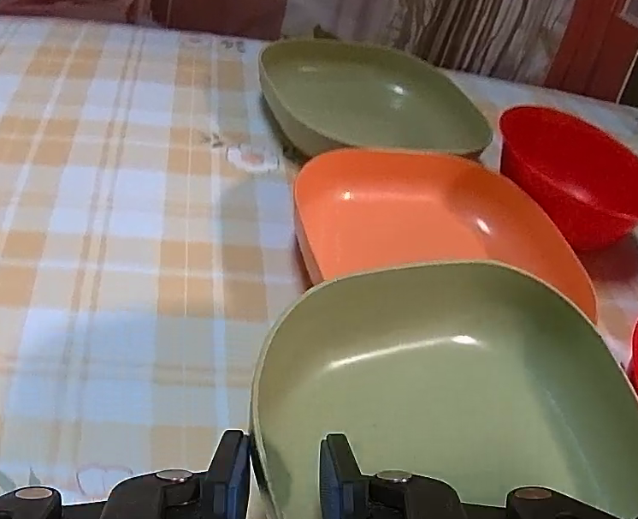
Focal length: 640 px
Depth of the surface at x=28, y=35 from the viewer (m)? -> Depth: 0.420 metres.
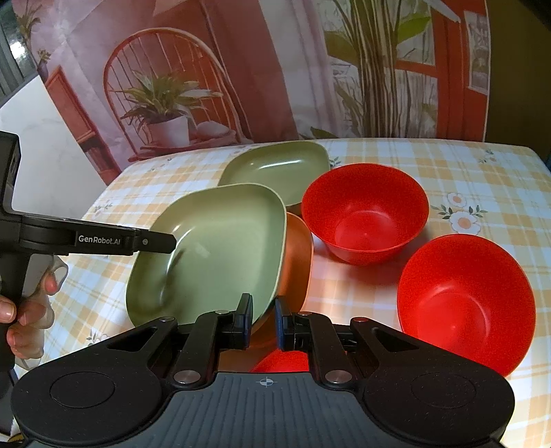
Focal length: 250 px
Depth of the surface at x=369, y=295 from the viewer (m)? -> Depth: 0.214 metres.
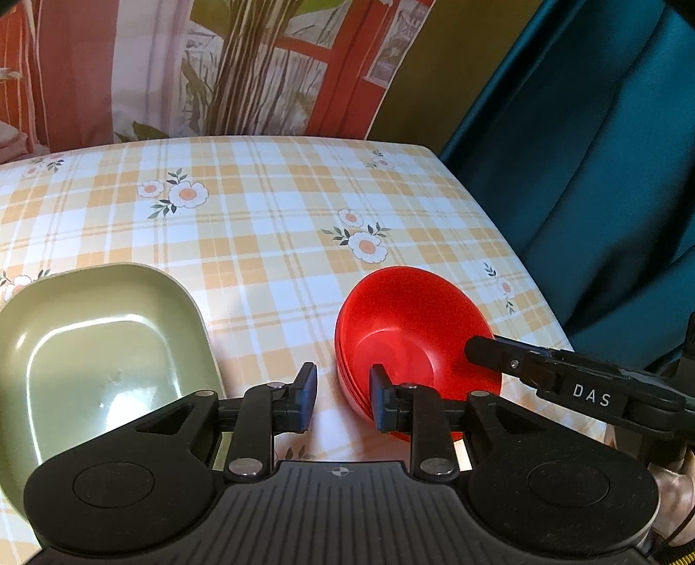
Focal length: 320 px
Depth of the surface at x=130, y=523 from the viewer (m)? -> Depth: 0.036 metres.
